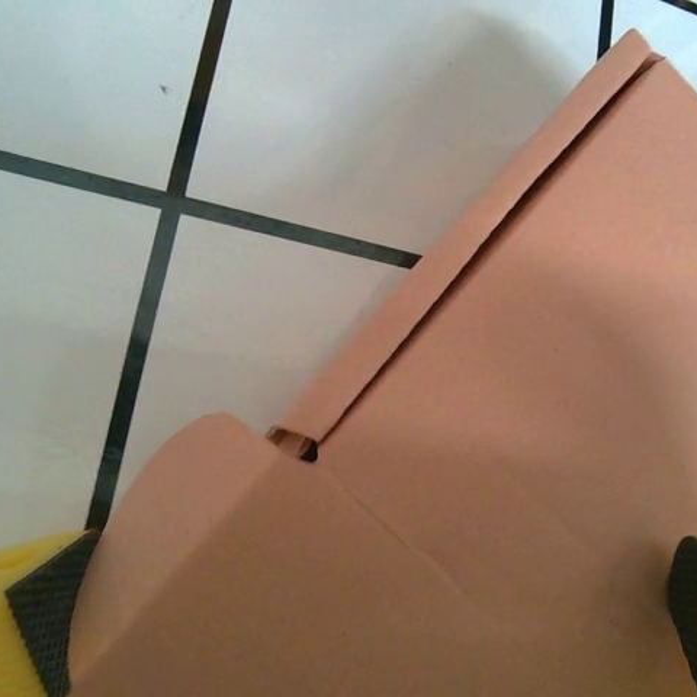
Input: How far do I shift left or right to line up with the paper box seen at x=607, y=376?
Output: Right 3.8 centimeters
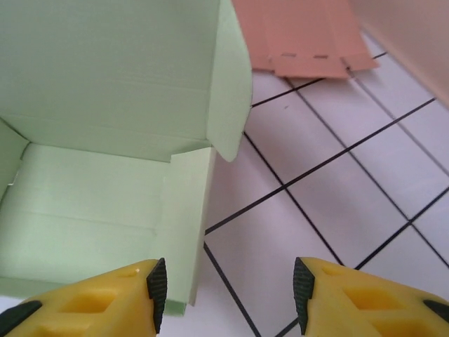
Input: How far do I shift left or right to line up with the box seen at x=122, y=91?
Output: Left 6.2 centimeters
